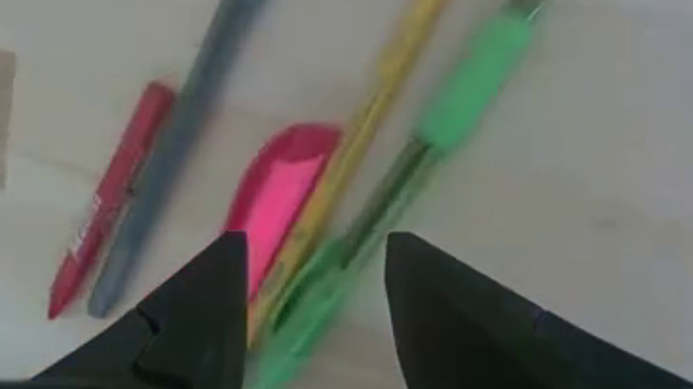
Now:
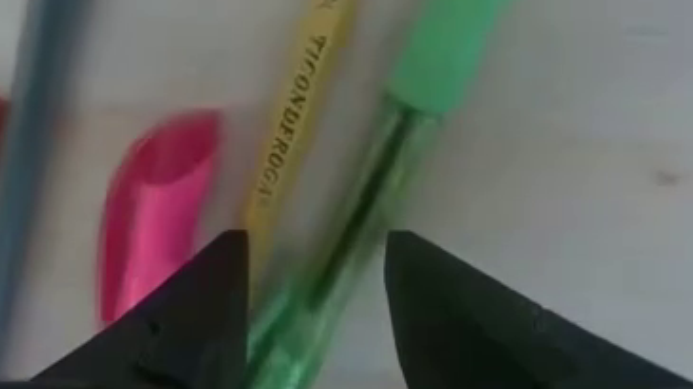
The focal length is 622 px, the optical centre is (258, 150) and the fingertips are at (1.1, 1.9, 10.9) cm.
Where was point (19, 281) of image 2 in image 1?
[156, 213]
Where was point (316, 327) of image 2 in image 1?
[342, 280]
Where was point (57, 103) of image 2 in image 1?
[210, 102]
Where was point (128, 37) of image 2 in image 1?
[263, 68]
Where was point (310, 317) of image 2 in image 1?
[340, 273]
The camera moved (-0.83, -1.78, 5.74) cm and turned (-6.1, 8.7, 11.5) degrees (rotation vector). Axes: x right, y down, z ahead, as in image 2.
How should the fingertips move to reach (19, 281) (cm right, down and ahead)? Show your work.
Same point in image 1: (156, 213)
Lens distortion: small
With the camera's turn undone = (156, 213) rotated by (6.1, -8.7, -11.5) degrees = (66, 177)
Shift in y = 177 − 281 = -104 px
Pixels from centre = 177 − 150 = 27 px
Depth = (focal length × move down − pixels from centre × move ahead) ÷ shift = (622 × (-1.78) − 27 × 5.74) ÷ (-104) = (-1107.16 − 154.98) ÷ (-104) = -1262.14 ÷ (-104) = 12.1 cm
Right of the camera = (x − centre x) × depth ÷ focal length = (19 − 258) × 12.1 ÷ 622 = -4.6 cm
Down from the camera = (y − centre y) × depth ÷ focal length = (281 − 150) × 12.1 ÷ 622 = 2.5 cm
From the fingertips = (right, down, depth) − fingertips = (-4.6, 2.5, 12.1) − (1.1, 1.9, 10.9) = (-5.7, 0.6, 1.2) cm
If I closed now, would that point be between the fingertips? no
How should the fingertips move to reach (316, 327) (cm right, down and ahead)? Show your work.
Same point in image 1: (342, 280)
Lens distortion: small
With the camera's turn undone = (342, 280) rotated by (6.1, -8.7, -11.5) degrees = (264, 202)
Shift in y = 202 − 327 = -125 px
Pixels from centre = 202 − 150 = 52 px
Depth = (focal length × move down − pixels from centre × move ahead) ÷ shift = (622 × (-1.78) − 52 × 5.74) ÷ (-125) = (-1107.16 − 298.48) ÷ (-125) = -1405.64 ÷ (-125) = 11.2 cm
Right of the camera = (x − centre x) × depth ÷ focal length = (316 − 258) × 11.2 ÷ 622 = 1.0 cm
Down from the camera = (y − centre y) × depth ÷ focal length = (327 − 150) × 11.2 ÷ 622 = 3.2 cm
From the fingertips = (right, down, depth) − fingertips = (1.0, 3.2, 11.2) − (1.1, 1.9, 10.9) = (-0.1, 1.3, 0.3) cm
If I closed now, would that point be between the fingertips? maybe
